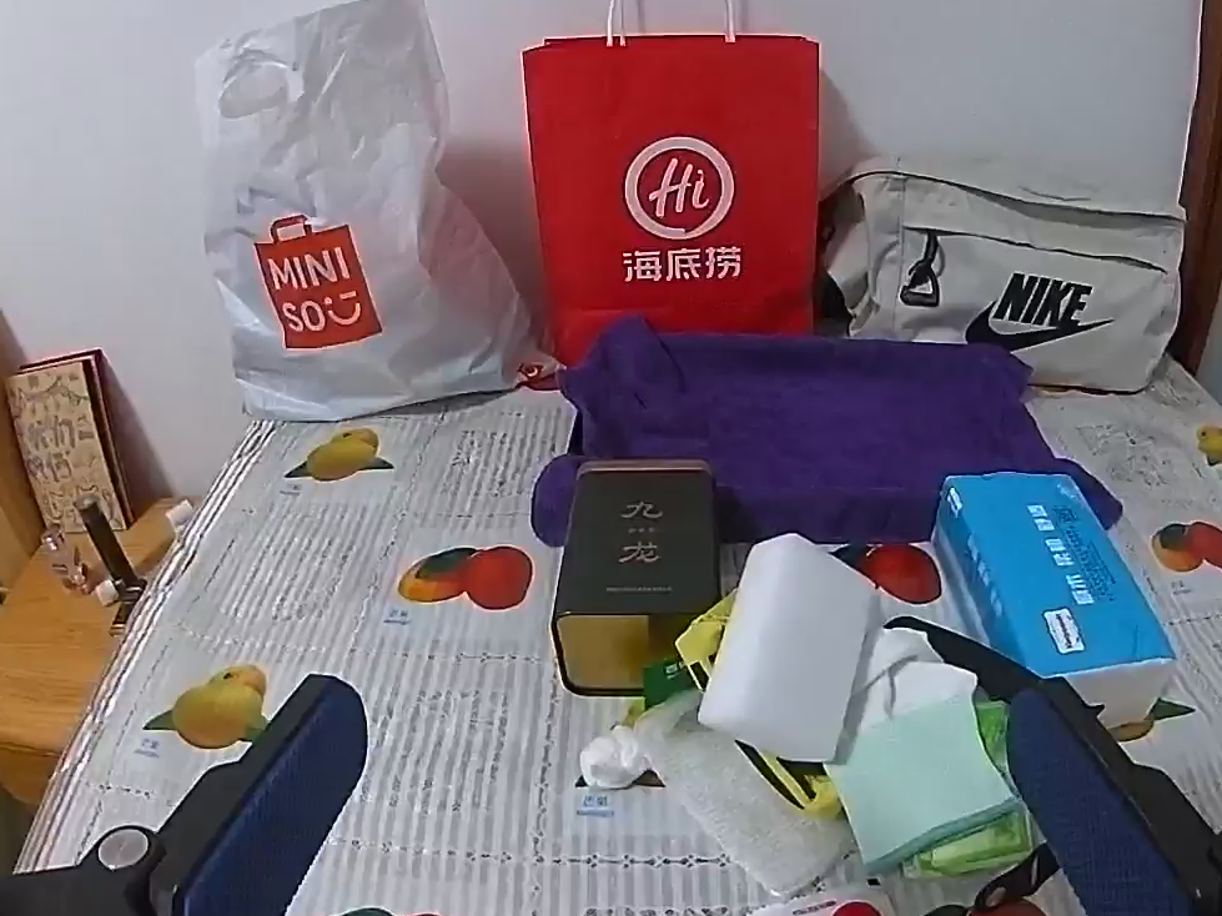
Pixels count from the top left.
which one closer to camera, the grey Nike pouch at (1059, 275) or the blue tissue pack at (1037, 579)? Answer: The blue tissue pack.
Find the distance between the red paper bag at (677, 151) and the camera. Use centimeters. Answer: Around 55.9 cm.
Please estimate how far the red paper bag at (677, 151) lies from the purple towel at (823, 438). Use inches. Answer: Around 9.7 in.
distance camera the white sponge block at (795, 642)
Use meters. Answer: Around 0.291 m.
